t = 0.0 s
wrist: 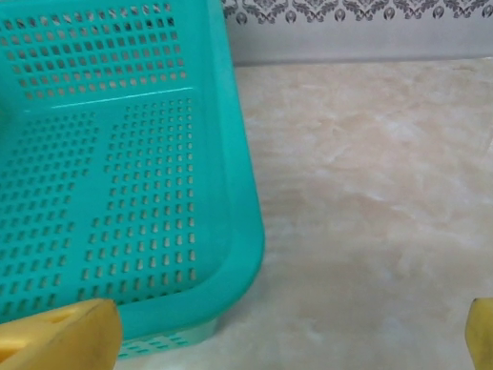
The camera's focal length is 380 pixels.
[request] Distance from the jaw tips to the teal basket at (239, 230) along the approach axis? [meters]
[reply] The gripper's remaining advance to be level with the teal basket at (239, 230) is 0.056 metres.
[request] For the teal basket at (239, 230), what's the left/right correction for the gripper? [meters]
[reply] The lateral move that lines the hand up with the teal basket at (239, 230) is 0.021 metres to the left.
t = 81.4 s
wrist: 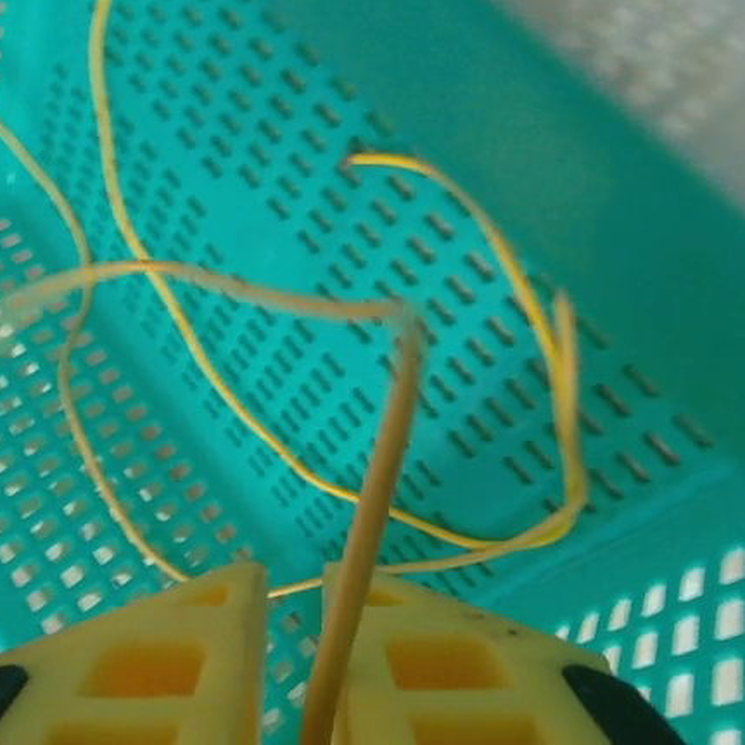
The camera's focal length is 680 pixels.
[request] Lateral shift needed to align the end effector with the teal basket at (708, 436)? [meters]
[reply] Relative to the jaws, the side-to-side position of the teal basket at (708, 436) is 0.090 metres to the right.
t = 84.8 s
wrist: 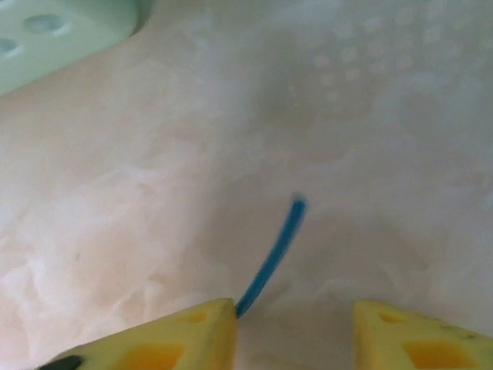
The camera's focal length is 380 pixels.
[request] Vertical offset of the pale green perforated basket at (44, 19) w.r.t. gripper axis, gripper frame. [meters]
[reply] On the wrist cam picture, the pale green perforated basket at (44, 19) is away from where the fingers aim, vertically, by 0.068 metres up.
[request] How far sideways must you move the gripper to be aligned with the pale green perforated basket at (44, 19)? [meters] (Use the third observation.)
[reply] Relative to the jaws, the side-to-side position of the pale green perforated basket at (44, 19) is 0.058 metres to the left.
